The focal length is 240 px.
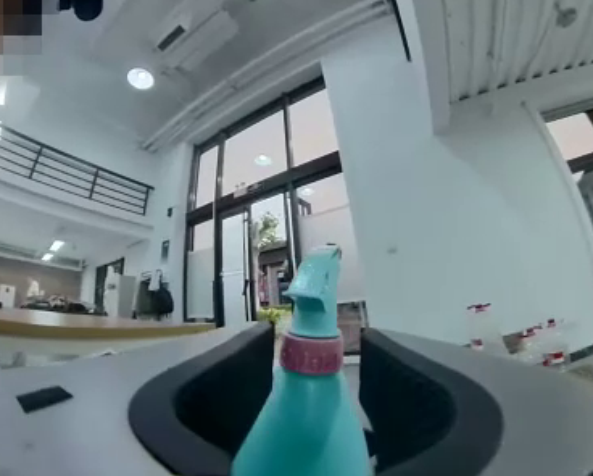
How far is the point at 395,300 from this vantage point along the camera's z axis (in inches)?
93.15

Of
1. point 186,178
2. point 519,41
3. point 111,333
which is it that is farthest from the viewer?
point 186,178

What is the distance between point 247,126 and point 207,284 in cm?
305.6

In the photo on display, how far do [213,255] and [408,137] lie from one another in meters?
3.57

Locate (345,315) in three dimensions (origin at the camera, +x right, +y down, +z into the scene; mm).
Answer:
(588, 956, 2912)

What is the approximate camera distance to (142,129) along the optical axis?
504.2 centimetres

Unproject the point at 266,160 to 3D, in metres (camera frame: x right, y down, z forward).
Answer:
(-0.522, -1.308, 4.005)

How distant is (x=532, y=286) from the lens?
162.9 cm

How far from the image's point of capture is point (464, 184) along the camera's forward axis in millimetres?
2081

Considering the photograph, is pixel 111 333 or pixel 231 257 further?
pixel 231 257

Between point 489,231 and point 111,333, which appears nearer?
point 111,333

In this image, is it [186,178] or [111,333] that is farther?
[186,178]

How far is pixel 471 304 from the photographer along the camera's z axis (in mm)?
1950

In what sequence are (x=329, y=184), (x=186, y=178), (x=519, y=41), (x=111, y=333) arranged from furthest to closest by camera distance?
(x=186, y=178)
(x=329, y=184)
(x=519, y=41)
(x=111, y=333)

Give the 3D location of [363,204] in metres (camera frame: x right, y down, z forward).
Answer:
(0.762, -0.381, 2.688)

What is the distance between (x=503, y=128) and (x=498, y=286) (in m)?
1.63

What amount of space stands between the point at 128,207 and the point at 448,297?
5.90 meters

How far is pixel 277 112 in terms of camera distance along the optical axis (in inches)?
160.30

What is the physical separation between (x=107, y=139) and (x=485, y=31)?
21.566 feet

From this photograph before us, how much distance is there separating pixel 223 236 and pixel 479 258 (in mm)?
3823

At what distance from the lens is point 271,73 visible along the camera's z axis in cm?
374.7

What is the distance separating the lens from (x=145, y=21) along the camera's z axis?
9.053 feet

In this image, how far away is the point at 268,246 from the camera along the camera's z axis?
3748 millimetres
